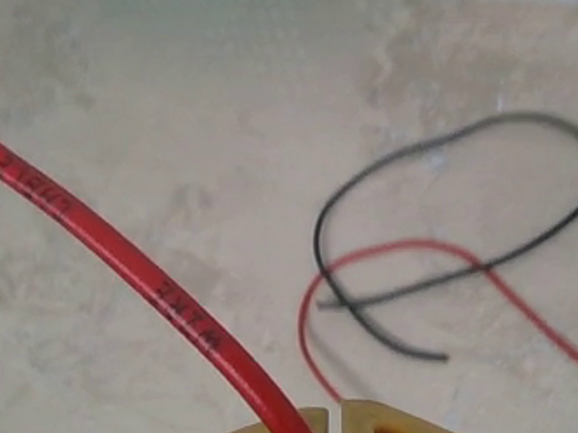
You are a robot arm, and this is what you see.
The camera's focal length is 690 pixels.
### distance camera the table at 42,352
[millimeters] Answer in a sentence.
The camera is 433 millimeters from the table at 42,352.

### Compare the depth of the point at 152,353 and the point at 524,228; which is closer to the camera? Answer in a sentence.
The point at 524,228 sits closer.

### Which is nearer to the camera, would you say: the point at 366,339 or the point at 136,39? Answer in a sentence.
The point at 366,339 sits closer.

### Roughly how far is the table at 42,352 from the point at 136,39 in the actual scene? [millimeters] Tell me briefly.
Somewhere around 219 millimeters.

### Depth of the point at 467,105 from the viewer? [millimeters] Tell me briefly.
356 millimeters from the camera.

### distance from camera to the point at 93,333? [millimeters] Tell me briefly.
About 420 millimeters.

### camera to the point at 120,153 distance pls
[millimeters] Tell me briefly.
457 millimeters or so.

